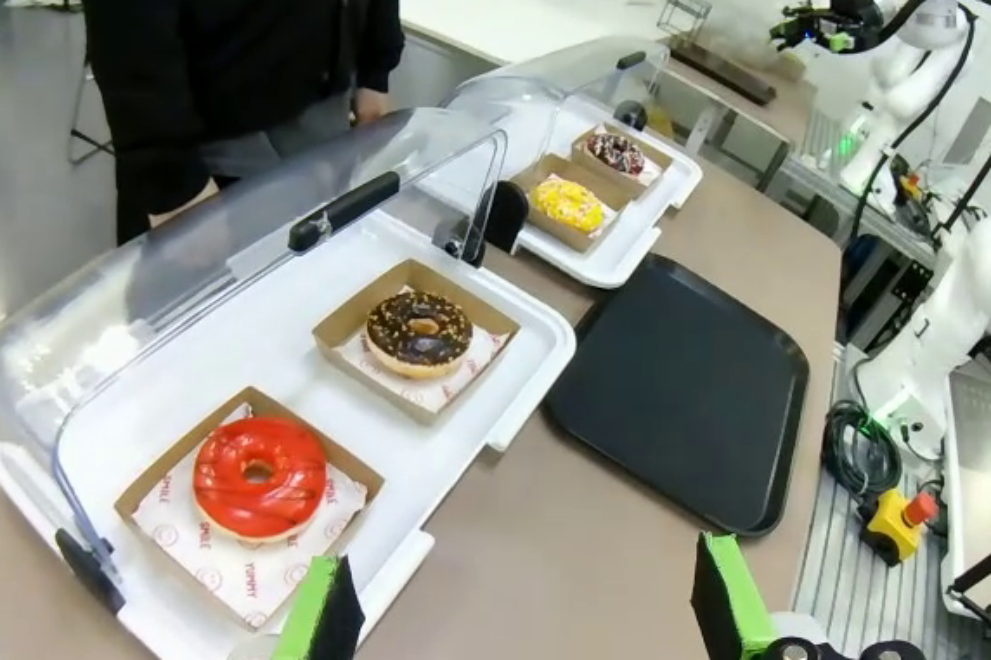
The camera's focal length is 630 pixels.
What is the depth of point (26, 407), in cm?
25.4
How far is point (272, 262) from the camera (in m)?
0.34
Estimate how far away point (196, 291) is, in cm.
31.3
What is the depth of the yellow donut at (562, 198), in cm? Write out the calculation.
Physical span ≈ 9.0 cm
Opposite edges: (534, 189), (601, 216)
Apparent span = √((601 − 534)² + (216 − 189)²) = 72 px
Depth = focal length × physical span ÷ apparent span = 630 × 9.0 ÷ 72 = 78.8 cm
